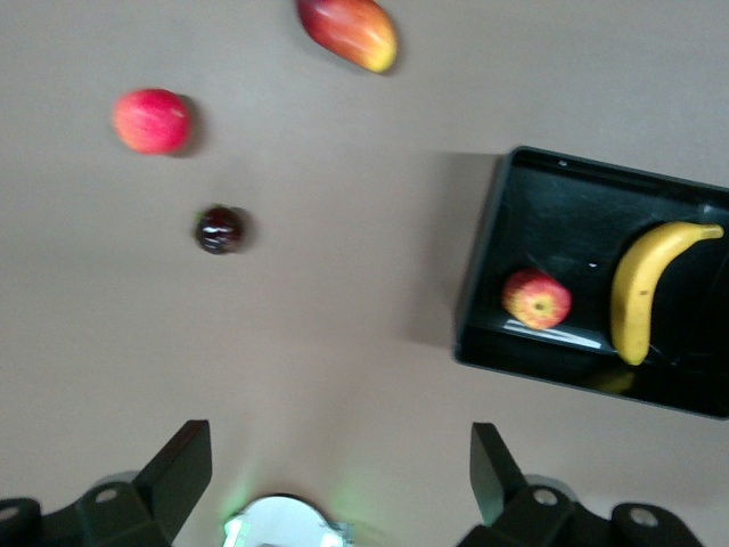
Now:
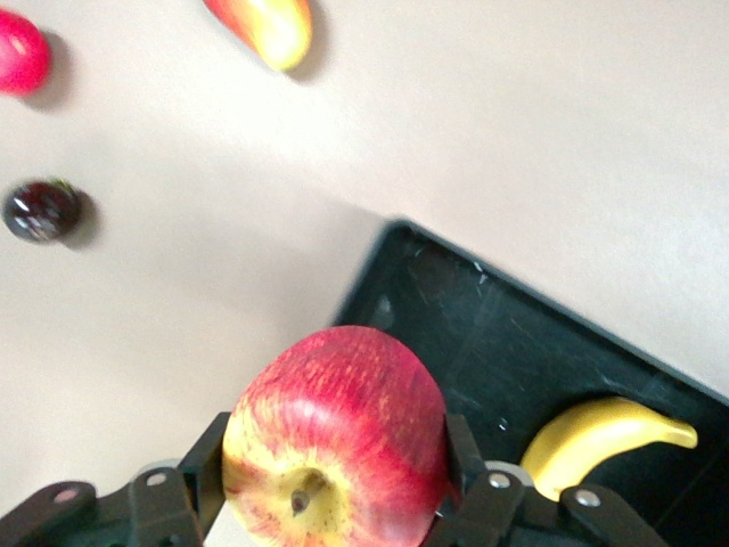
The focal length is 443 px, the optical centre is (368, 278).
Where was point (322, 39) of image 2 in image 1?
[398, 39]
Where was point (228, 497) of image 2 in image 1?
on the gripper
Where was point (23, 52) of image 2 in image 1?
[182, 116]
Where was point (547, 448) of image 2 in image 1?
[629, 270]
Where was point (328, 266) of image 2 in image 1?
[443, 201]
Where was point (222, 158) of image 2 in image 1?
[343, 149]
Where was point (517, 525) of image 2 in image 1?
on the gripper
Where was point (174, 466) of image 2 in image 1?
on the gripper
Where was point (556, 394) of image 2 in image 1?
[623, 236]
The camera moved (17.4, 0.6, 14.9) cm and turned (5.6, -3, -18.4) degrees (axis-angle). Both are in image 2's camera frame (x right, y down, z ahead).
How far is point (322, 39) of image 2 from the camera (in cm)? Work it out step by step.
Match in image 1: (398, 39)
Lens distortion: small
With the camera's turn undone = (398, 39) rotated by (-5.6, 3, 18.4) degrees = (484, 114)
Parallax in x = 484 - 322 = 162 px
Pixels from centre = 484 - 368 = 116 px
Depth = (focal length × move right - pixels from centre × move ahead) / parallax = (443 × 17.4 - 116 × 14.9) / 162 = (7708.2 - 1728.4) / 162 = 5979.8 / 162 = 36.9 cm
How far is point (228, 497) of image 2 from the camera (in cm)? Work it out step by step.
Match in image 1: it moves with the camera, so can't triangulate
Estimated depth ≈ 12.8 cm
